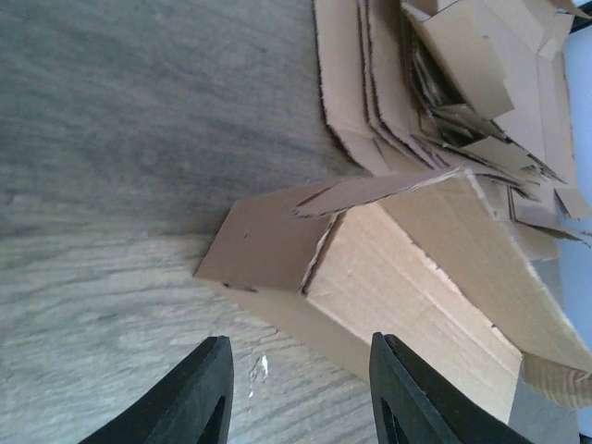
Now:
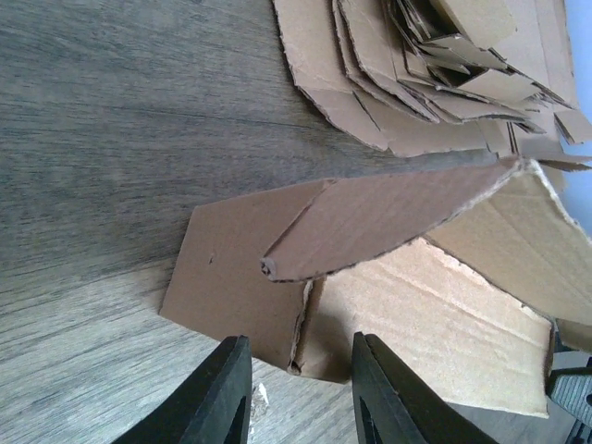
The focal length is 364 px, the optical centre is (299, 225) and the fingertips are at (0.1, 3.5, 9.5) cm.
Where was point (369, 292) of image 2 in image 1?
[363, 261]
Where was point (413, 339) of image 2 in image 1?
[391, 311]
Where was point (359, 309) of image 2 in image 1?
[353, 270]
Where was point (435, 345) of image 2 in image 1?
[408, 323]
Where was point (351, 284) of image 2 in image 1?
[350, 250]
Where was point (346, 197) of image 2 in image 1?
[355, 184]
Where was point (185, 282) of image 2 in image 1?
[221, 251]
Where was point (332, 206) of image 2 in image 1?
[346, 187]
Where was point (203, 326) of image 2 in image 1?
[232, 280]
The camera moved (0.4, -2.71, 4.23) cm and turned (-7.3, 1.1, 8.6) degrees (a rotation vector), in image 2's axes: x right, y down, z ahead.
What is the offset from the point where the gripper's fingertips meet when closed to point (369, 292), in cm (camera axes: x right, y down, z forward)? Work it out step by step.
In image 1: (363, 261)
Lens distortion: small
With the camera's turn undone = (363, 261) rotated by (7.3, -1.1, -8.6) degrees = (357, 205)
Parallax in y = 205 - 292 = -87 px
Pixels from centre = 205 - 225 = -20 px
Depth = (focal length * move down - pixels from centre * move ahead) / parallax = (364 * (-2.71) - (-20) * 4.23) / (-87) = (-986.44 - (-84.6)) / (-87) = -901.84 / (-87) = 10.4 cm
Right of the camera = (x - centre x) * depth / focal length = (369 - 299) * 10.4 / 364 = 2.0 cm
Down from the camera = (y - centre y) * depth / focal length = (292 - 225) * 10.4 / 364 = 1.9 cm
Offset = (right, down, depth) - fingertips = (2.0, 1.9, 10.4) - (0.1, 3.5, 9.5) = (1.9, -1.6, 0.9) cm
Between the fingers? maybe
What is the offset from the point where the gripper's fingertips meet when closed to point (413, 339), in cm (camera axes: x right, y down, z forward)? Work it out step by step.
In image 1: (391, 311)
Lens distortion: small
With the camera's turn undone = (391, 311) rotated by (7.3, -1.1, -8.6) degrees = (390, 249)
Parallax in y = 249 - 339 = -90 px
Pixels from centre = 249 - 225 = 24 px
Depth = (focal length * move down - pixels from centre * move ahead) / parallax = (364 * (-2.71) - 24 * 4.23) / (-90) = (-986.44 - 101.52) / (-90) = -1087.96 / (-90) = 12.1 cm
Right of the camera = (x - centre x) * depth / focal length = (413 - 299) * 12.1 / 364 = 3.8 cm
Down from the camera = (y - centre y) * depth / focal length = (339 - 225) * 12.1 / 364 = 3.8 cm
Offset = (right, down, depth) - fingertips = (3.8, 3.8, 12.1) - (0.1, 3.5, 9.5) = (3.7, 0.3, 2.6) cm
Between the fingers? no
